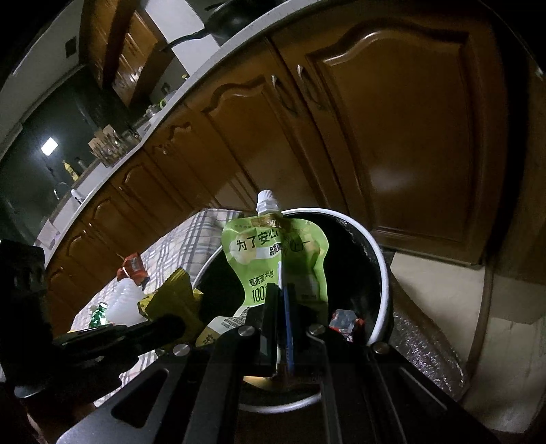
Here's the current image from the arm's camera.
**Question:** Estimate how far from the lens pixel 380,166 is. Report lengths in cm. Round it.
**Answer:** 46

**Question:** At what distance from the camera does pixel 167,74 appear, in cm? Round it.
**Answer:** 127

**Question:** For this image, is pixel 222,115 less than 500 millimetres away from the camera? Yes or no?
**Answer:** No

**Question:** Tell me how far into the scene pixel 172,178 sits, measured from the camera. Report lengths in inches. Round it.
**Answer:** 54

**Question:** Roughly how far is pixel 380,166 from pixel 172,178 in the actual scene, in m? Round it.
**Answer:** 1.38

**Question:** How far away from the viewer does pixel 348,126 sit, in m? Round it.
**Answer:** 0.43

